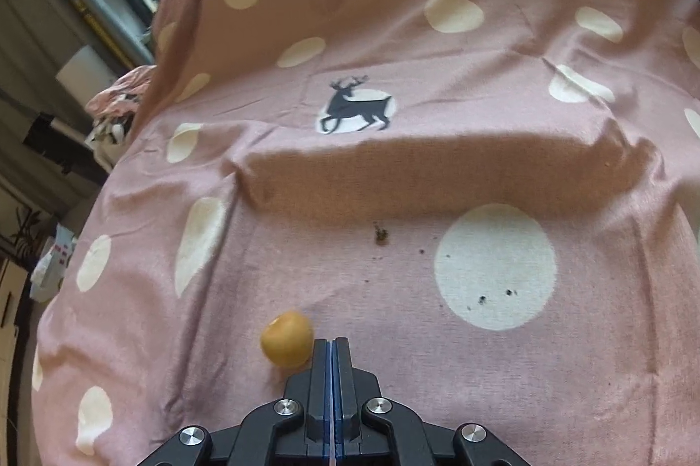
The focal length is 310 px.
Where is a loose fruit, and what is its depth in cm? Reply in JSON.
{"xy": [286, 338], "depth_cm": 14.0}
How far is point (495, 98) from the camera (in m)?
0.186
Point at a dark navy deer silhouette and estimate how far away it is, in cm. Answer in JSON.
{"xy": [356, 105], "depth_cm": 23.5}
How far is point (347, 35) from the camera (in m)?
0.296
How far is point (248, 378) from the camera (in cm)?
15.9
